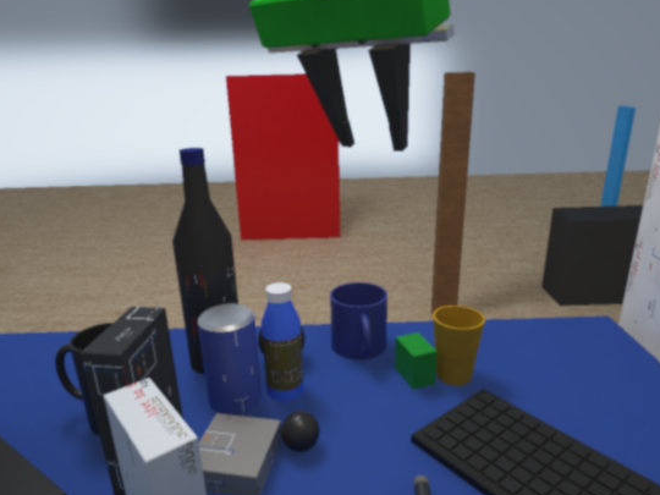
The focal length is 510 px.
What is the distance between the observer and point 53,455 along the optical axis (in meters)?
0.555

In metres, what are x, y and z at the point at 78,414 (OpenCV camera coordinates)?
(-0.309, 0.206, 0.620)

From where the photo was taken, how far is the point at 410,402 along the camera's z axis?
62.6cm

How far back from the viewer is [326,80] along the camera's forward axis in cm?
32.5

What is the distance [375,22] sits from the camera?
27.1 centimetres

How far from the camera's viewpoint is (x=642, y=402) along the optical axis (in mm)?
615

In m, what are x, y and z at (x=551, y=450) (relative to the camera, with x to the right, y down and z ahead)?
(0.230, 0.210, 0.520)

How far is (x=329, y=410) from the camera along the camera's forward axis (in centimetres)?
61.7

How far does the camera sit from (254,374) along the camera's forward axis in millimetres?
610

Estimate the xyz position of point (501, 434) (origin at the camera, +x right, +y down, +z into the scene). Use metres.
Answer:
(0.187, 0.203, 0.544)

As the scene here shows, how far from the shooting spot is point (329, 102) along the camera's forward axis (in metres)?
0.334

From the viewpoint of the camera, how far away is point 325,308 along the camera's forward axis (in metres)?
2.366
